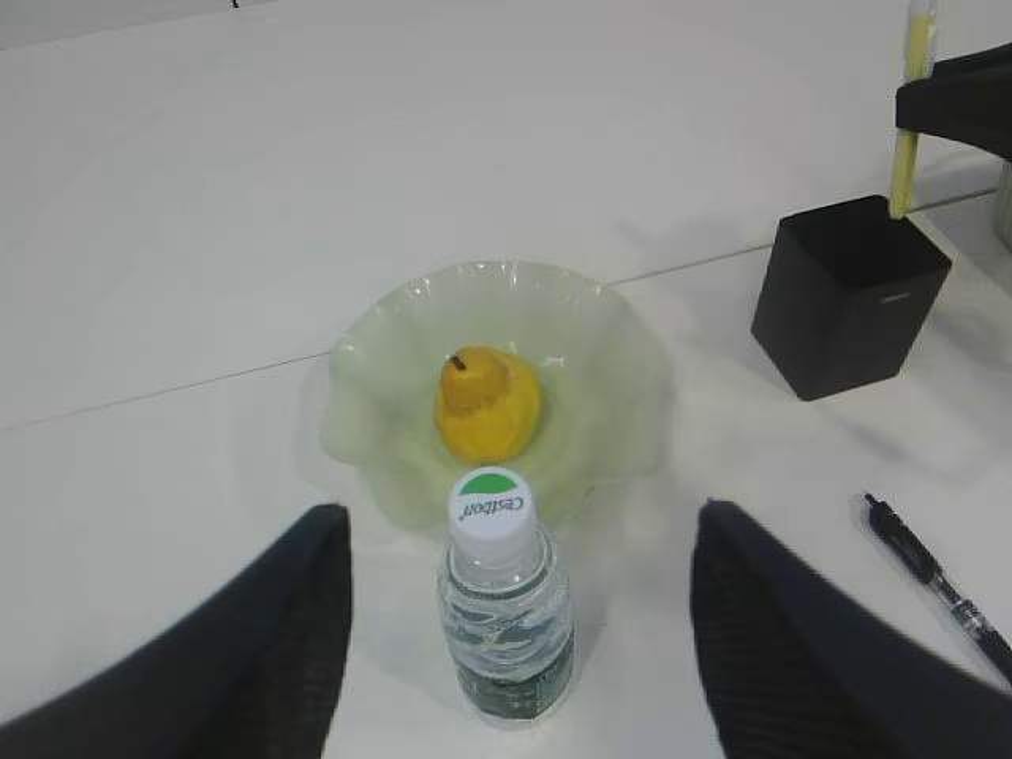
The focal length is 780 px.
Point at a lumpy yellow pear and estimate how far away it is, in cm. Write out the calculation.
Pixel: (490, 391)
Opposite edges: (435, 404), (541, 404)
Apparent size = 541 - 435 = 106 px
True size ≈ 6.6 cm
Depth = focal length · true size / apparent size = 780 · 6.6 / 106 = 48.6 cm
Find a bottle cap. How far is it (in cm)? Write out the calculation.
Pixel: (494, 517)
Opposite edges: (492, 467), (492, 563)
Apparent size = 563 - 467 = 96 px
True size ≈ 3.4 cm
Depth = focal length · true size / apparent size = 780 · 3.4 / 96 = 27.6 cm
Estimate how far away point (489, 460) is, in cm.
48.0
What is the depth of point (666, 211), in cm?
66.3
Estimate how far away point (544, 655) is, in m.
0.33
